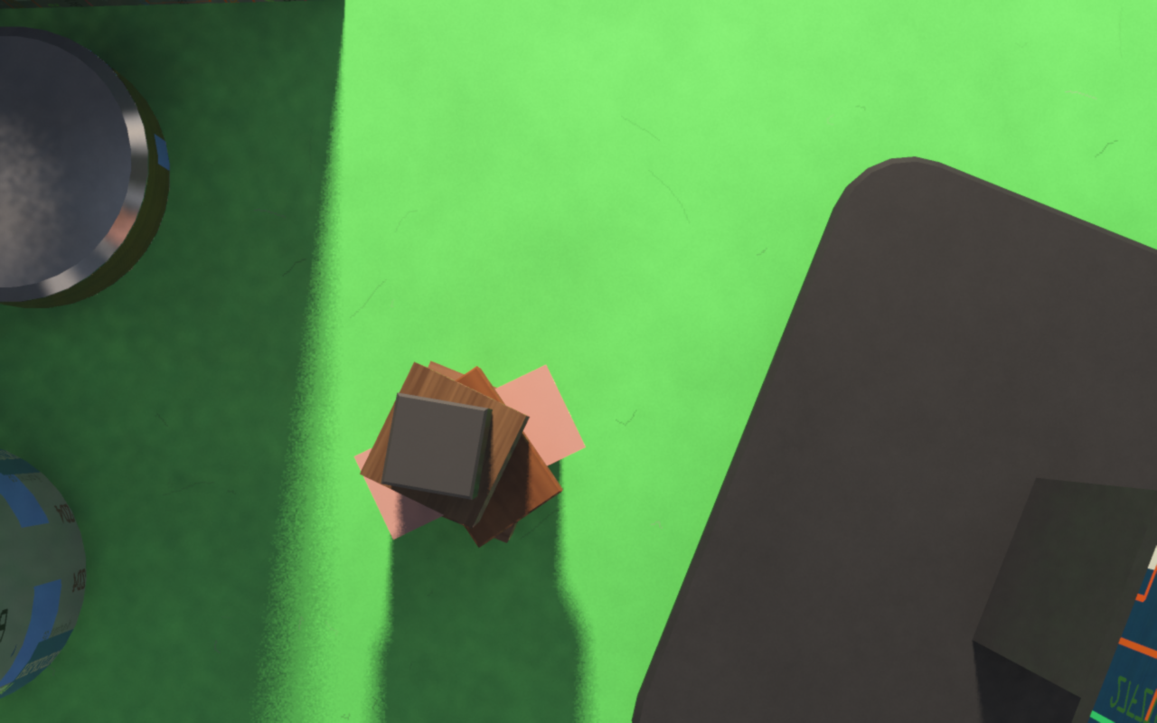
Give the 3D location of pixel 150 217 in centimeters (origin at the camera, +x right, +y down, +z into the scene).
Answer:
(-13.4, -4.5, 50.7)

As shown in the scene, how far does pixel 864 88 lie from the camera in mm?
526

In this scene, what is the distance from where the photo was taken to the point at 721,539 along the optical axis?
20.08 inches

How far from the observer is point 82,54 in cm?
49.3

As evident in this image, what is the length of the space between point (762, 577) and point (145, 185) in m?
0.227

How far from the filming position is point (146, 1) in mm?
522

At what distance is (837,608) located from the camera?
0.509m

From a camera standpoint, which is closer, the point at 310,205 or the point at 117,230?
the point at 117,230

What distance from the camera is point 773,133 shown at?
526 mm

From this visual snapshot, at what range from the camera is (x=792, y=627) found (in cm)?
50.9

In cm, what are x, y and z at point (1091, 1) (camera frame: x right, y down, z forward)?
(16.8, -11.8, 52.7)

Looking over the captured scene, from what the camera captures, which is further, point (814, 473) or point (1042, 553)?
point (814, 473)

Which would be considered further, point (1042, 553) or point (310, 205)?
point (310, 205)

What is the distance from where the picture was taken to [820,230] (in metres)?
0.524

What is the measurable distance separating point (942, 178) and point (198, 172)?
240 millimetres

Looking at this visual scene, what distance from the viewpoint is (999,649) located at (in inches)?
18.81

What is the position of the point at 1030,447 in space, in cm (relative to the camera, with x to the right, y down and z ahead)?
(14.3, 2.7, 51.1)

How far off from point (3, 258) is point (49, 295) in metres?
0.017

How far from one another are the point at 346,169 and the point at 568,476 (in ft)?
0.404

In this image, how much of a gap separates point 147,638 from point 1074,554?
0.287 metres

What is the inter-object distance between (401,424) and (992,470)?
21.9cm
